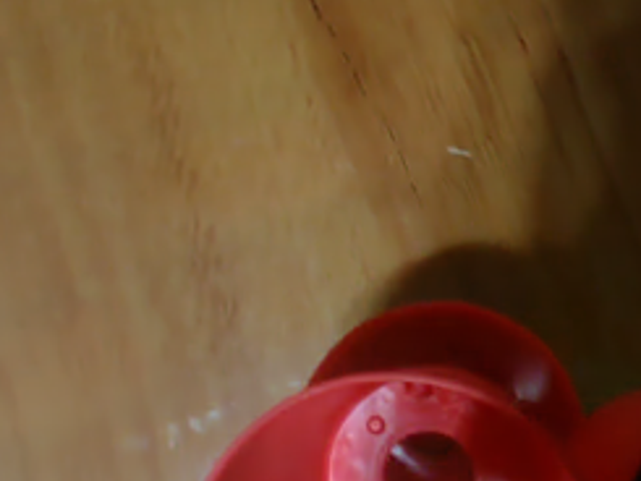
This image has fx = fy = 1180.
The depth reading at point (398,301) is 0.408 m.
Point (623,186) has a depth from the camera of 0.405 m.
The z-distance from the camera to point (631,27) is 0.409 m.
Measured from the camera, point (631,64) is 0.408 m away.
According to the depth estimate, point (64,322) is 0.417 m from the camera.
